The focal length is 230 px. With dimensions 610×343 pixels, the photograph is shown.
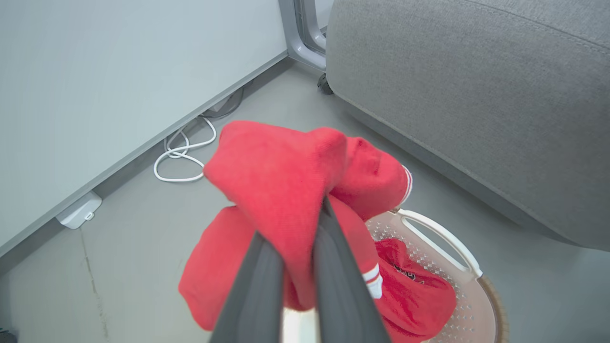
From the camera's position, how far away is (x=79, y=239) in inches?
20.76

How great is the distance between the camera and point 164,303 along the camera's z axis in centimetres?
43.5

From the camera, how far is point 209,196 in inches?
21.78

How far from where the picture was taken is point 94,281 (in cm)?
47.0

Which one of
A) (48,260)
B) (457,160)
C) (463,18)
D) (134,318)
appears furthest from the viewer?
(48,260)

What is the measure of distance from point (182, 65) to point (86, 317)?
0.559 m

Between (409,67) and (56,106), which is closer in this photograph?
(409,67)

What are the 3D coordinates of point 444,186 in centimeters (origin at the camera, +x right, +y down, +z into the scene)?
(29.7, 4.8, 49.3)

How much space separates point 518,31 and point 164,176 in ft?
2.341

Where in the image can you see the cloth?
[276,176]

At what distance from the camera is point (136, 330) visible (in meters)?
0.413

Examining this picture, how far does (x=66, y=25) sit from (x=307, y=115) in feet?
1.664

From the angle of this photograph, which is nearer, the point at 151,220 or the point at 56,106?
the point at 56,106

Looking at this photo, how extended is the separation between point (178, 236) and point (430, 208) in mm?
540

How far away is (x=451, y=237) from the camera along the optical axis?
0.274 meters

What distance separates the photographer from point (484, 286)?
0.855 feet

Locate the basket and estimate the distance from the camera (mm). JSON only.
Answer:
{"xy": [445, 236], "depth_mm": 276}

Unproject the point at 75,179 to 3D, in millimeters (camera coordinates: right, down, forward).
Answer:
(-508, 33, 493)

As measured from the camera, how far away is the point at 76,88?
16.11 inches
